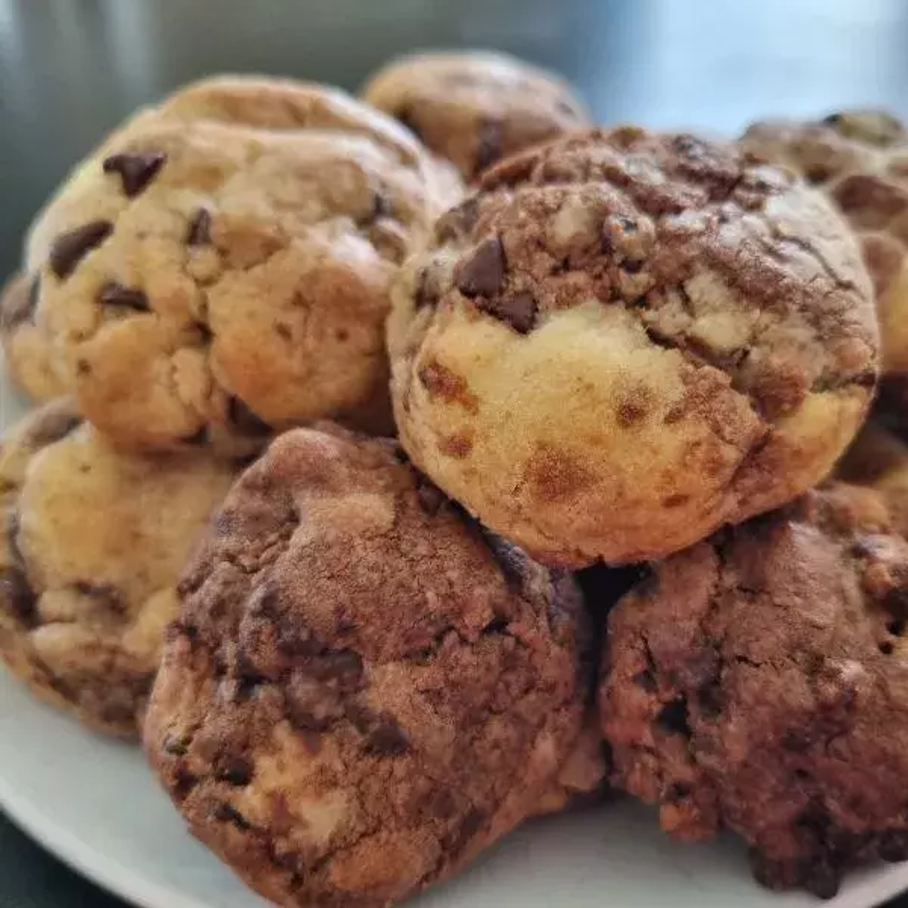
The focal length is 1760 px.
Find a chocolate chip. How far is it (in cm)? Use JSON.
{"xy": [76, 245], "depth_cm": 24.8}
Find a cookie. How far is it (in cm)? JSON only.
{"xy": [630, 345], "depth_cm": 21.0}
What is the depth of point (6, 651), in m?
0.245
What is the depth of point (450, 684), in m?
0.218
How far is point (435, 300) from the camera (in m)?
0.224
